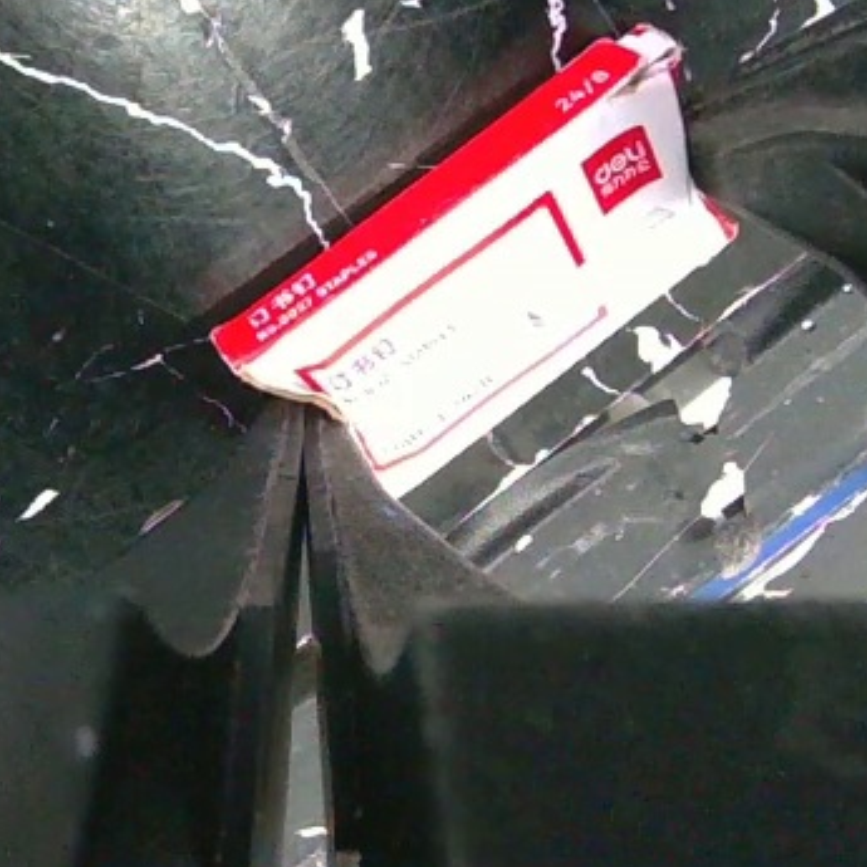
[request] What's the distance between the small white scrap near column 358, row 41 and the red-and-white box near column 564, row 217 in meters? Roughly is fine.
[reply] 0.04 metres.
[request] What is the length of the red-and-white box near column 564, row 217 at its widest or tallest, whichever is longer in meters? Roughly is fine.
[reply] 0.06 metres.
